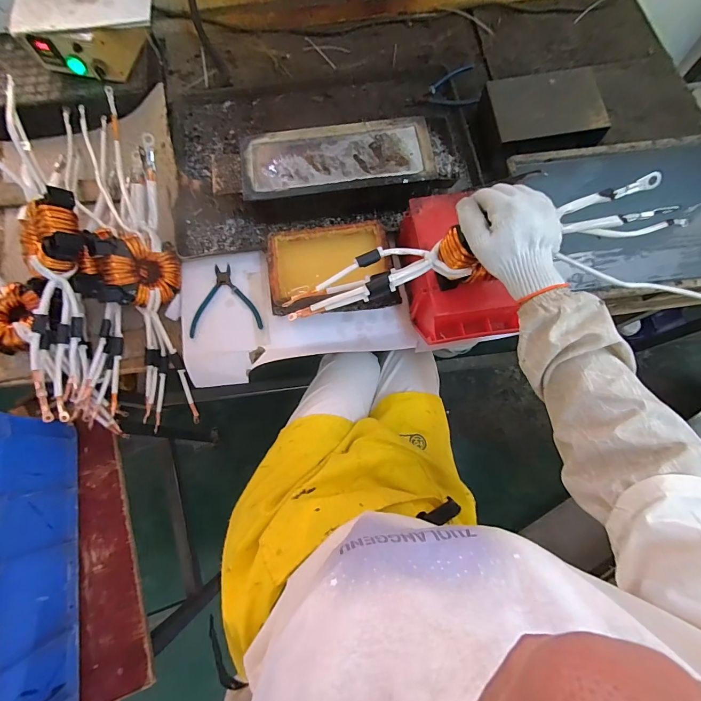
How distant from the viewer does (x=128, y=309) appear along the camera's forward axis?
2.122 ft

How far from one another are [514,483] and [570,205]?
3.768ft

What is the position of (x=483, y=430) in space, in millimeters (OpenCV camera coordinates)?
(511, 308, 1367)

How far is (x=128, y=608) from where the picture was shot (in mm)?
618

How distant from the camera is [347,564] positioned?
0.256 m

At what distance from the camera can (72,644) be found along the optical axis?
1.980 ft

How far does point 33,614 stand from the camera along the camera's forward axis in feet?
1.807

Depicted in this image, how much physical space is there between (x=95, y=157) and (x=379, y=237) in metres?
0.581

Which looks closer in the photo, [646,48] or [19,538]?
[19,538]

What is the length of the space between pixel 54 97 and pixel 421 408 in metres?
0.980

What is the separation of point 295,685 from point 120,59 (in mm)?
1027

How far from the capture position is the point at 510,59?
835mm

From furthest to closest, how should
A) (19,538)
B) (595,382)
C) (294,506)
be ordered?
(19,538)
(294,506)
(595,382)

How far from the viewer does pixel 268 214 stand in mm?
674

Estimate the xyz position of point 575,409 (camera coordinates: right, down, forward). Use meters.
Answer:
(0.230, 0.060, 0.363)

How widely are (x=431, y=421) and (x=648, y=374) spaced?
1347mm

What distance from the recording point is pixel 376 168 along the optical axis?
62.4 centimetres

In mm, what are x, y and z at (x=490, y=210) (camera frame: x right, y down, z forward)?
(153, -154, 390)

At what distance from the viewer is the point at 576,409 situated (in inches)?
14.23

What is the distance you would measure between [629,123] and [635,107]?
0.145ft

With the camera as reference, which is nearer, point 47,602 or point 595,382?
point 595,382

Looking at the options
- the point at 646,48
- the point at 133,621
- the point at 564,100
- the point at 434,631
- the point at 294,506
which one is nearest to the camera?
the point at 434,631

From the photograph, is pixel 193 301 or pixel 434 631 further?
pixel 193 301
